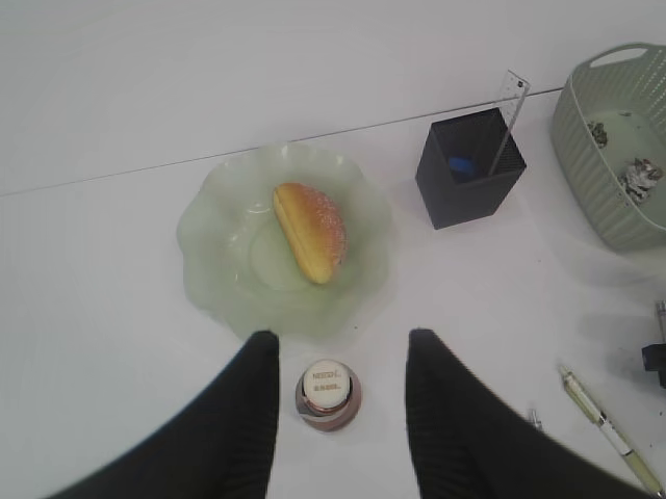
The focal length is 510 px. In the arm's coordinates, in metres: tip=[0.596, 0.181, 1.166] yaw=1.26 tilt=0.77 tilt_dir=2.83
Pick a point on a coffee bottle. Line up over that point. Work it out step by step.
Coffee bottle: at (328, 390)
Spot straight below the gripper: (334, 426)
Error right in the picture ≈ -0.005 m
Error up in the picture ≈ 0.021 m
Picture right, in the arm's axes = (cos(yaw), sin(yaw)) = (cos(1.26), sin(1.26)) = (0.306, 0.952)
Picture up, in the arm's axes = (-sin(yaw), cos(yaw)) = (-0.952, 0.306)
Move = error right · picture right + error up · picture up = -0.005 · (0.306, 0.952) + 0.021 · (-0.952, 0.306) = (-0.022, 0.002) m
Target = tip + move = (0.596, 0.181) + (-0.022, 0.002) = (0.574, 0.183) m
Distance to move = √((-0.022)² + 0.002²) = 0.022 m
Lined up before moving (within 0.02 m)? 0.022 ≥ 0.02, so no
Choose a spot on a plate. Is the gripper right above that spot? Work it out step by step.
Plate: at (209, 251)
Spot straight below the gripper: (334, 426)
Error right in the picture ≈ -0.130 m
Error up in the picture ≈ 0.169 m
Picture right, in the arm's axes = (cos(yaw), sin(yaw)) = (cos(1.26), sin(1.26)) = (0.306, 0.952)
Picture up, in the arm's axes = (-sin(yaw), cos(yaw)) = (-0.952, 0.306)
Move = error right · picture right + error up · picture up = -0.130 · (0.306, 0.952) + 0.169 · (-0.952, 0.306) = (-0.201, -0.072) m
Target = tip + move = (0.596, 0.181) + (-0.201, -0.072) = (0.395, 0.109) m
Distance to move = √((-0.201)² + (-0.072)²) = 0.214 m
Lined up (within 0.02 m)? 0.214 ≥ 0.02, so no
